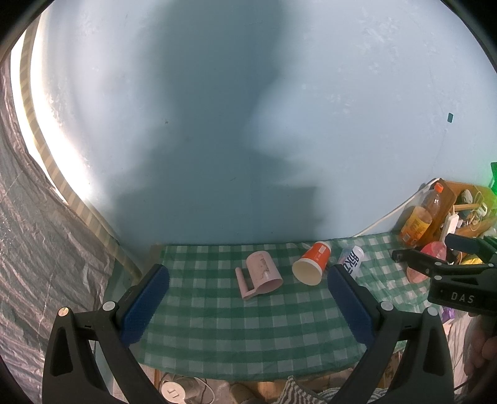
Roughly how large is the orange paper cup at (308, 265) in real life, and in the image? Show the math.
Real span ≈ 12.2 cm
Edges: (302, 283), (318, 241)
Apparent span = √((318 − 302)² + (283 − 241)²) = 45 px
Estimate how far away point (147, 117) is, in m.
0.317
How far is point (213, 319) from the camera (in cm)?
41.6
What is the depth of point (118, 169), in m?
0.395
